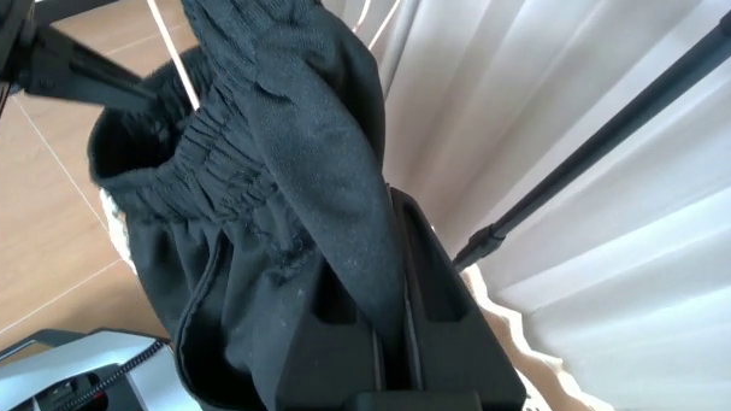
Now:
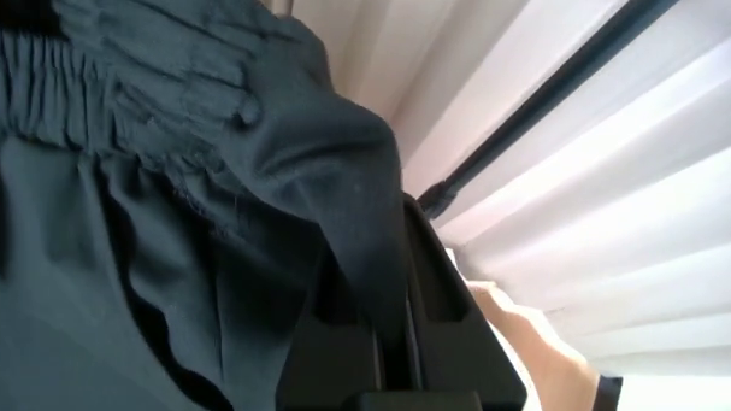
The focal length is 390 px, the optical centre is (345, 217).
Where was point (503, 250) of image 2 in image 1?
[576, 325]
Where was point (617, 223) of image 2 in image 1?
[709, 320]
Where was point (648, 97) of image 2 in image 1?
out of view
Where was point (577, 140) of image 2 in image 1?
[667, 220]
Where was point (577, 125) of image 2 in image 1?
[668, 205]
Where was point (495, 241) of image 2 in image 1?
[567, 314]
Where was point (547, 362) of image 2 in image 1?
out of view
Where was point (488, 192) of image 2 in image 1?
[565, 259]
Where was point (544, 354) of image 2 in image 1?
out of view
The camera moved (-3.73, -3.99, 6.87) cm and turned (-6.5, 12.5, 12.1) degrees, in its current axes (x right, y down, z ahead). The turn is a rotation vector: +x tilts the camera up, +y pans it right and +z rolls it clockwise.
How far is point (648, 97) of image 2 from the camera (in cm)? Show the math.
In image 1: out of view, so can't triangulate
Depth by eye ≈ 62.0 cm
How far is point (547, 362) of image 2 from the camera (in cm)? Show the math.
In image 1: out of view, so can't triangulate
Depth by eye ≈ 135.3 cm
